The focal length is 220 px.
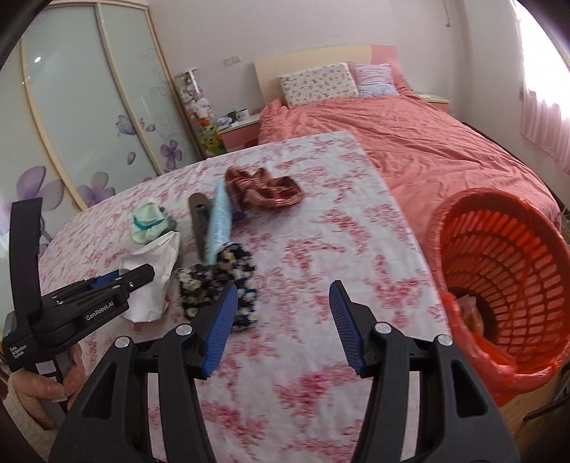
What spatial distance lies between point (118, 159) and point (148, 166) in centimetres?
32.9

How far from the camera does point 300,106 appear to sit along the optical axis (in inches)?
65.89

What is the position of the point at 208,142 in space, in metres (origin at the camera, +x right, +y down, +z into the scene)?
(-0.783, -0.936, 2.065)

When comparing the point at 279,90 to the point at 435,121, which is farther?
the point at 279,90

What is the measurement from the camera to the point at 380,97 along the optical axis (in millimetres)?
1545

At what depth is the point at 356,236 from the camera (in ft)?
0.699

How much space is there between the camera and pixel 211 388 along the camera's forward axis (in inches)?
5.23

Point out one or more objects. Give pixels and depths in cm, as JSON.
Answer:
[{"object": "tissue", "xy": [157, 264], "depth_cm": 19.7}, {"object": "orange slatted basket", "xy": [463, 201], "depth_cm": 22.4}]

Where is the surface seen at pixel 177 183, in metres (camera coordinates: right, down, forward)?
(-0.231, -0.106, 0.430)

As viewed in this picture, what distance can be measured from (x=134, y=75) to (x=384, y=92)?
221.6 centimetres

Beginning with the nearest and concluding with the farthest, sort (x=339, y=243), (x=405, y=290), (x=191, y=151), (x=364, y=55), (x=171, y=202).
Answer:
(x=405, y=290) < (x=339, y=243) < (x=171, y=202) < (x=364, y=55) < (x=191, y=151)

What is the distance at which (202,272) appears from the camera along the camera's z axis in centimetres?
16.6

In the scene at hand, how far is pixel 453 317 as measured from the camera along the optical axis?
0.132 metres

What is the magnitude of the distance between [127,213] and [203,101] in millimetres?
1939

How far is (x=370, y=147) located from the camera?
35.57 inches

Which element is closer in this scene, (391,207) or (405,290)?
(405,290)

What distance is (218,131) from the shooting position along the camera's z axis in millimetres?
1843

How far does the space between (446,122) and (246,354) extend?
1632 mm
